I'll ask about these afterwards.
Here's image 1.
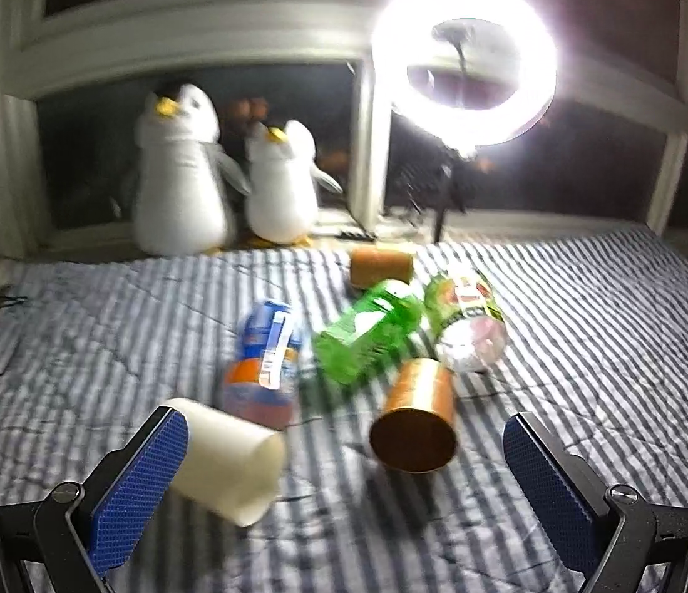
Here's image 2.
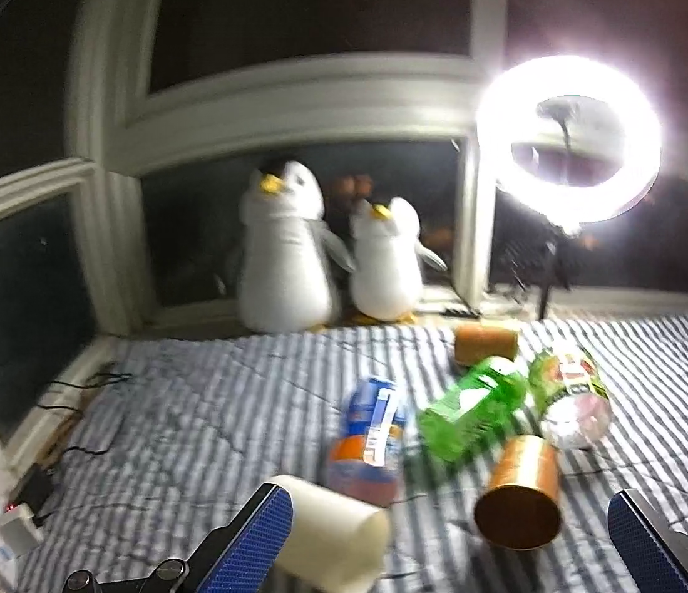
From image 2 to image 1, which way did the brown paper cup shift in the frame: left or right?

left

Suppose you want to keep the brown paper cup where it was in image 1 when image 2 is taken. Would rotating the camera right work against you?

no

